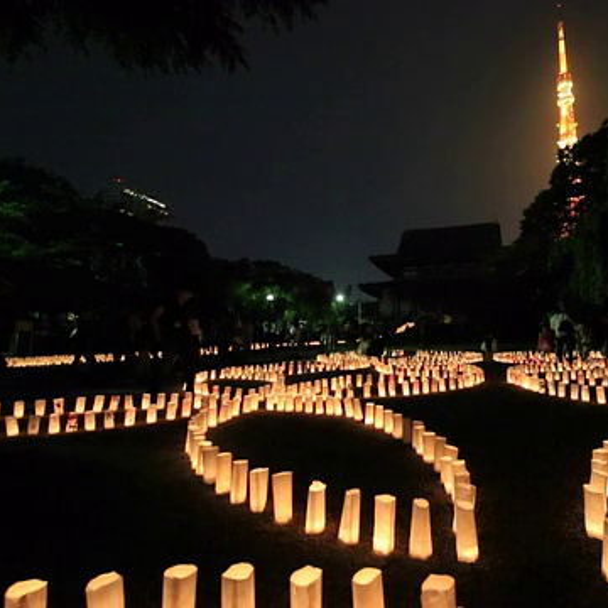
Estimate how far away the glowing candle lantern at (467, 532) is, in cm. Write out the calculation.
Edge pixels: (462, 501), (469, 563)
Physical size ≈ 29.9 cm
Apparent size = √((469 − 462)² + (563 − 501)²) = 62 px
Focal length ≈ 530 px
Distance = focal length × physical size / apparent size = 530 × 29.9 / 62 = 255.6 cm
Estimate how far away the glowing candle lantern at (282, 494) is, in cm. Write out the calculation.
Edge pixels: (282, 471), (283, 524)
Physical size ≈ 30.6 cm
Apparent size = √((283 − 282)² + (524 − 471)²) = 53 px
Distance = focal length × physical size / apparent size = 530 × 30.6 / 53 = 306.0 cm
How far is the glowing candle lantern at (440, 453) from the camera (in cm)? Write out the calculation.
Edge pixels: (442, 436), (436, 471)
Physical size ≈ 27.2 cm
Apparent size = √((442 − 436)² + (471 − 436)²) = 36 px
Distance = focal length × physical size / apparent size = 530 × 27.2 / 36 = 400.4 cm
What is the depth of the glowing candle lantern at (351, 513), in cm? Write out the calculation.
Edge pixels: (354, 488), (347, 544)
Physical size ≈ 29.7 cm
Apparent size = √((354 − 347)² + (544 − 488)²) = 56 px
Distance = focal length × physical size / apparent size = 530 × 29.7 / 56 = 281.1 cm
